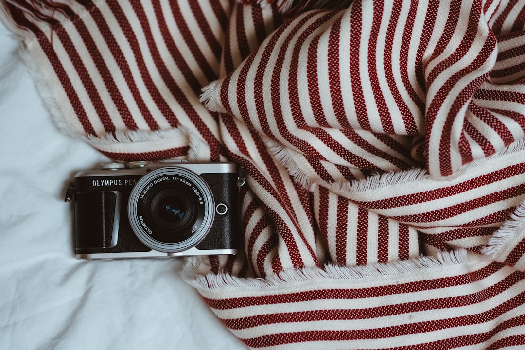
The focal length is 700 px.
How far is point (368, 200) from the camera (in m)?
0.485
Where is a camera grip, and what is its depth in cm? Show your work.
Location: (97, 219)
Edge pixels: (92, 249), (101, 191)
Apparent span = √((101 - 92)² + (249 - 191)²) = 59 px
True span ≈ 4.1 cm
Distance from the camera = focal length · true span / apparent span = 700 · 4.1 / 59 = 48.6 cm
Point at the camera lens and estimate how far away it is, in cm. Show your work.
Location: (170, 209)
Edge pixels: (133, 230), (208, 187)
Apparent span = √((208 - 133)² + (230 - 187)²) = 86 px
True span ≈ 5.9 cm
Distance from the camera = focal length · true span / apparent span = 700 · 5.9 / 86 = 48.0 cm
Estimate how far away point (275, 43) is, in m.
0.486
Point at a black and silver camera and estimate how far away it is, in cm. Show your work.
Location: (155, 210)
Edge pixels: (75, 213), (237, 206)
Apparent span = √((237 - 75)² + (213 - 206)²) = 162 px
True span ≈ 11.4 cm
Distance from the camera = focal length · true span / apparent span = 700 · 11.4 / 162 = 49.3 cm
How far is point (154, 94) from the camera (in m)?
0.532
